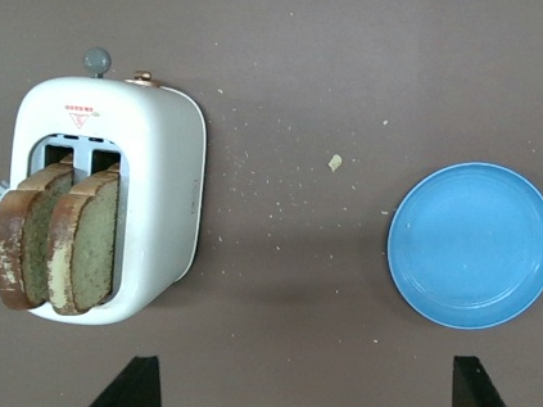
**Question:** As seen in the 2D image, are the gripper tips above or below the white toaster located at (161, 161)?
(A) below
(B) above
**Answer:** A

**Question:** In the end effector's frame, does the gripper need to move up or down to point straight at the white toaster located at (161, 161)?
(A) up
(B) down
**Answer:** A

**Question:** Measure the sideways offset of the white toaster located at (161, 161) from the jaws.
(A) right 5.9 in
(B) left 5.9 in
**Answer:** B

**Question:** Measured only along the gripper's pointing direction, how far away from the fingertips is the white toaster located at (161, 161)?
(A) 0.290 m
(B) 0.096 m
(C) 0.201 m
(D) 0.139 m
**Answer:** A

